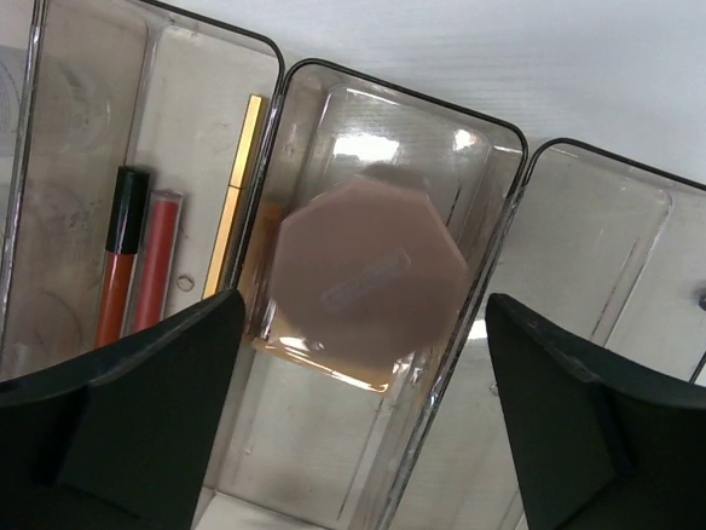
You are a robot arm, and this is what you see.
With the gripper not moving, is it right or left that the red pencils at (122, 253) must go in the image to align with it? right
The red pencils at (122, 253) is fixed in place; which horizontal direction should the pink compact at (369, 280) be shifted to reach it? left
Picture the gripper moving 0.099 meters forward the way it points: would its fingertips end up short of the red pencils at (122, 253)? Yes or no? no
